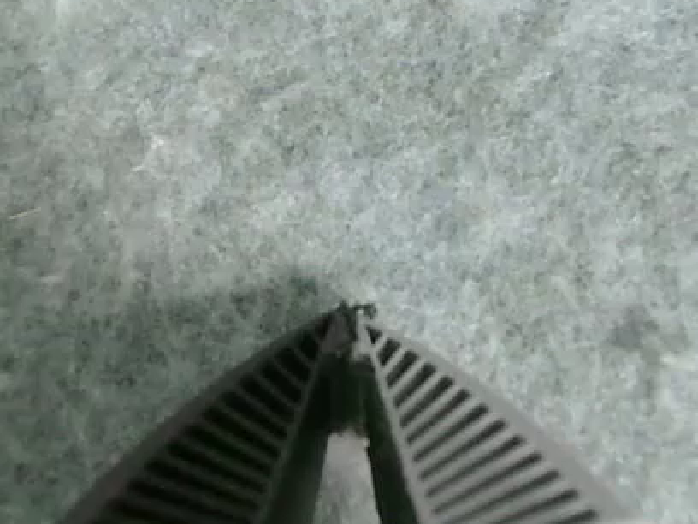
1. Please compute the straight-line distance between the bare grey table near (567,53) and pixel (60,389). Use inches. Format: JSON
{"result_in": 4.3}
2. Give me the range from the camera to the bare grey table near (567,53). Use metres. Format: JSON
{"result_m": 0.131}
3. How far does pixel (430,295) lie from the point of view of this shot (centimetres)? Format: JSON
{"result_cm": 13.6}
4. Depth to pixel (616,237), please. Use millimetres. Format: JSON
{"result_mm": 130}
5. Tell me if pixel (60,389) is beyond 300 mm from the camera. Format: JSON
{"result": false}
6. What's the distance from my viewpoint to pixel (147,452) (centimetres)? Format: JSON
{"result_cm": 9.5}
